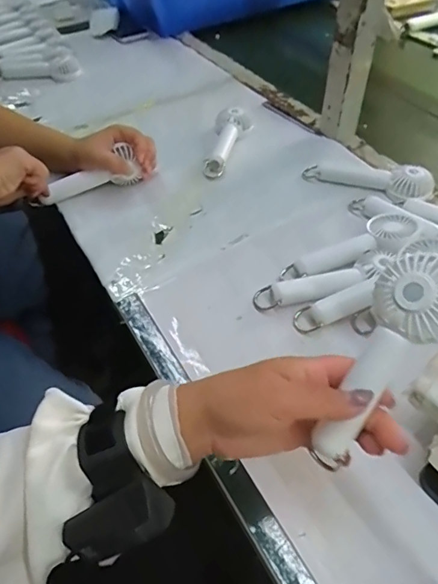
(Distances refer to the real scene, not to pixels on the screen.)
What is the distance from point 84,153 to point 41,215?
1.016 ft

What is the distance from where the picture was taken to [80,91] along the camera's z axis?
919 mm

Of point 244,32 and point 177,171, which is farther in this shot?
point 244,32

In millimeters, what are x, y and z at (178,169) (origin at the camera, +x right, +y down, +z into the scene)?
(-59, -178, 660)

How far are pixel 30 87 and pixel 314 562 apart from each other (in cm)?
91.2

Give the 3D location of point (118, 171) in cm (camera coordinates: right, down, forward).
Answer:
(-13.5, -16.2, 61.2)

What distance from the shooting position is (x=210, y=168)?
0.647 m

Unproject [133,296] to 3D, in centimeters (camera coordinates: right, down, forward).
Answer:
(-9.4, 0.5, 49.9)

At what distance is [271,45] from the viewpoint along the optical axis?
1116mm

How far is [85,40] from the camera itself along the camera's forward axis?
1.016 metres

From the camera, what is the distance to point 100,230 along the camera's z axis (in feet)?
1.909

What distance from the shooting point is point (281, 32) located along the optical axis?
3.627 feet

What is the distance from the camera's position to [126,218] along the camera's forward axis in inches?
23.41

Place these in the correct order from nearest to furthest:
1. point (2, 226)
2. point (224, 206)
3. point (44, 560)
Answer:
point (44, 560) → point (224, 206) → point (2, 226)

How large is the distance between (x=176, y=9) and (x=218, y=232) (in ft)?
2.385

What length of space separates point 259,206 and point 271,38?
0.716m

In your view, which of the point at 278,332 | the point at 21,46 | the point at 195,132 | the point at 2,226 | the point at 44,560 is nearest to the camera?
the point at 44,560

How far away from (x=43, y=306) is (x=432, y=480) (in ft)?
2.178

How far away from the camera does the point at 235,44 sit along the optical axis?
1.062 metres

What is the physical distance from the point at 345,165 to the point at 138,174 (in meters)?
0.283

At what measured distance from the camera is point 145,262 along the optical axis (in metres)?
0.532

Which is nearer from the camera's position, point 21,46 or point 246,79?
point 246,79

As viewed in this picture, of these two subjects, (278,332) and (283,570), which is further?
(278,332)
